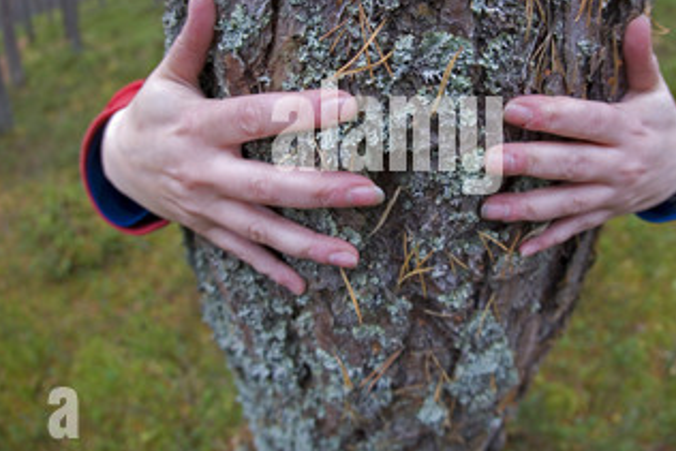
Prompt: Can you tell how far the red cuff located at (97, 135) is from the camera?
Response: approximately 36.4cm

